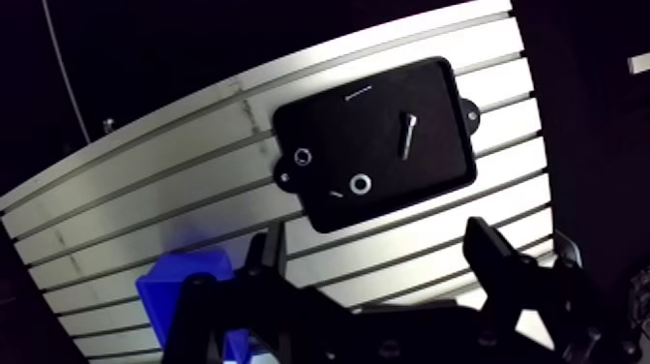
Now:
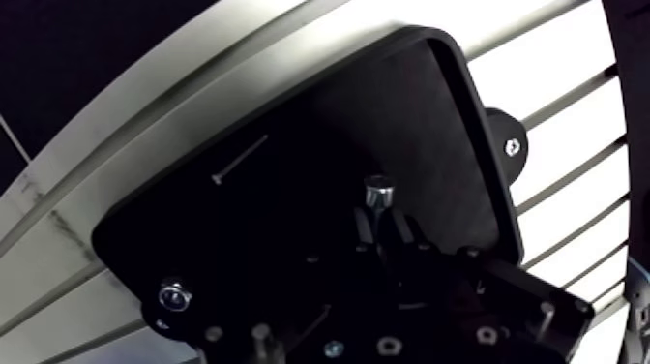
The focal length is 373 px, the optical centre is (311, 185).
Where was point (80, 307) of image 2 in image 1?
[227, 165]
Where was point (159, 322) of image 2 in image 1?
[283, 176]
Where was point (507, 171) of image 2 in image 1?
[469, 127]
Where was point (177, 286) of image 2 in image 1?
[307, 150]
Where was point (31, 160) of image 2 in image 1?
[245, 70]
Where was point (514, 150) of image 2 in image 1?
[472, 117]
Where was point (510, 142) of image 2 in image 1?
[471, 113]
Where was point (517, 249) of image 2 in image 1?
[473, 168]
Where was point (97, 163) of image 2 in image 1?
[284, 82]
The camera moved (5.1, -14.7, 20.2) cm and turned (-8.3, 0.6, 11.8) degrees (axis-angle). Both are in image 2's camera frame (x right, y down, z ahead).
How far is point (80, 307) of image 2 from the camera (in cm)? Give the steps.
In image 1: (227, 165)
Lens distortion: too large to triangulate
Depth by eye ~ 21.1 cm
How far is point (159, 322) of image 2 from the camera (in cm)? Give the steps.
In image 1: (283, 176)
Lens distortion: too large to triangulate
Depth by eye ~ 20.5 cm
